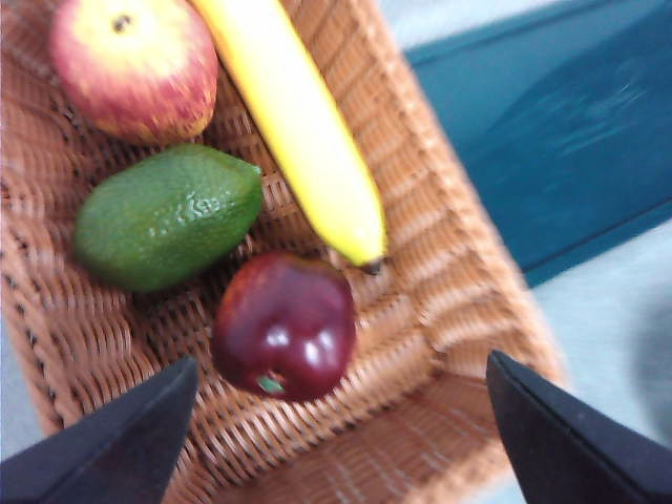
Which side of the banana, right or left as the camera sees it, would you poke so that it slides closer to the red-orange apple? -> Right
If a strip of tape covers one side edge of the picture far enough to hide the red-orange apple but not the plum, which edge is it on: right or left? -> Left
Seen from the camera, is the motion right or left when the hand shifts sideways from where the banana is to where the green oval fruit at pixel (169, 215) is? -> Left
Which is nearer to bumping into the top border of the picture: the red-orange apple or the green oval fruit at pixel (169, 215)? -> The red-orange apple
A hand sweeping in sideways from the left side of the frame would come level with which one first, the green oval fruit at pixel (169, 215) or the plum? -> The green oval fruit
